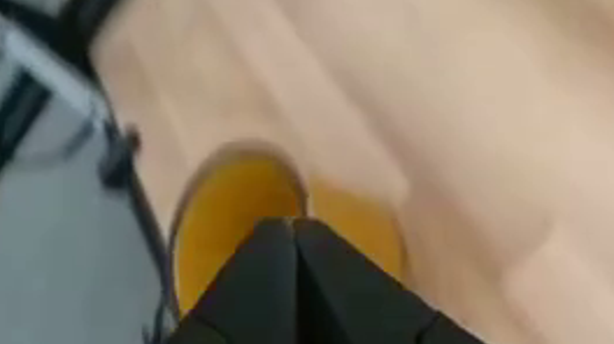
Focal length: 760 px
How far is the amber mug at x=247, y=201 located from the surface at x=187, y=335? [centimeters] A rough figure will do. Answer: 37 cm
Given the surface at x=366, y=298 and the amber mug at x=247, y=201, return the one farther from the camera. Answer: The amber mug at x=247, y=201
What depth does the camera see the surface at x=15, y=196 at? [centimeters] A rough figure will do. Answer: 265 cm
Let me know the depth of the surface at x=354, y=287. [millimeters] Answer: 85 mm
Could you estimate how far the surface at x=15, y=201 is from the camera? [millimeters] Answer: 2644 mm
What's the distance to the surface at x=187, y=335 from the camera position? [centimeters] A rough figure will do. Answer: 7 cm
